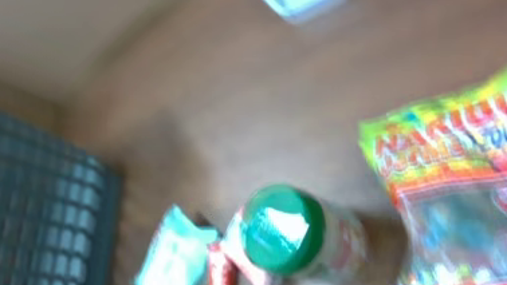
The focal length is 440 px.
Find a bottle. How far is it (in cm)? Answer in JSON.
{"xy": [303, 234], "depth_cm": 30.2}
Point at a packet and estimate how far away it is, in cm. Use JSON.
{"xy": [475, 154], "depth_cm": 28.3}
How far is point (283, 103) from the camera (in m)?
0.483
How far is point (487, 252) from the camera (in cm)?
26.0
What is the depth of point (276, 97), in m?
0.496
